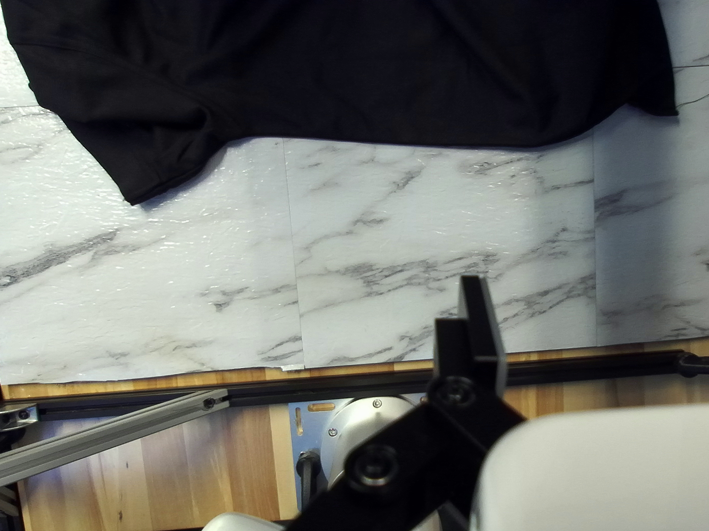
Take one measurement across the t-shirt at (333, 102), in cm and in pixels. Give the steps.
Physical size ≈ 60.3 cm
Endpoints: (38, 102), (674, 102)
Size in pixels = 674 − 38 = 636 px
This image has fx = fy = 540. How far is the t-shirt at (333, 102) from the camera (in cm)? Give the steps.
Distance from the camera = focal length × physical size ÷ size in pixels = 540 × 60.3 ÷ 636 = 51.2 cm
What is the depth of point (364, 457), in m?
0.091
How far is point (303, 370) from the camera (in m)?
0.560
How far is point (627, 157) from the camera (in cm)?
54.1
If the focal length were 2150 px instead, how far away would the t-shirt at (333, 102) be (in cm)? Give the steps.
Distance from the camera = focal length × physical size ÷ size in pixels = 2150 × 60.3 ÷ 636 = 203.8 cm
